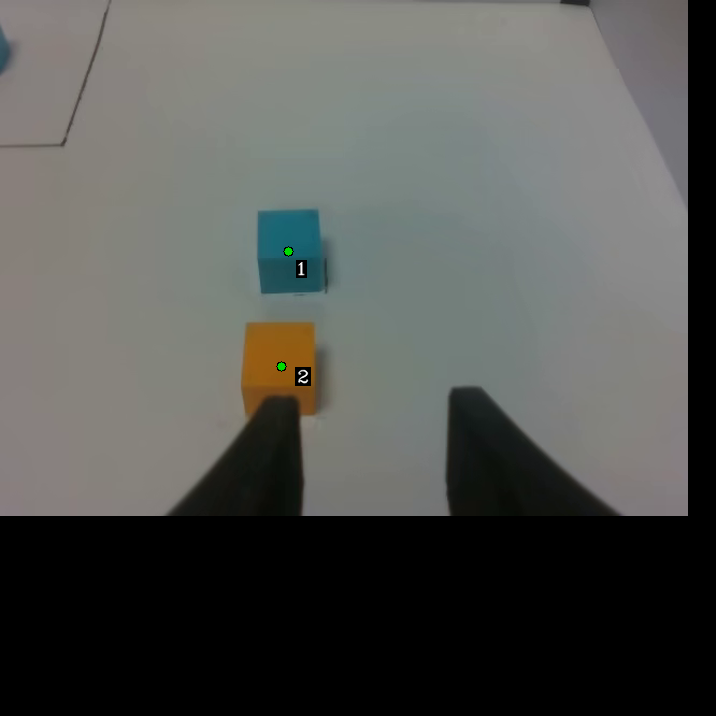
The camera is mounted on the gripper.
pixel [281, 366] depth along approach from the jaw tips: 20.7 cm
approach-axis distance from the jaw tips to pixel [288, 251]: 27.6 cm
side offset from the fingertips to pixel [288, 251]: left by 3.7 cm
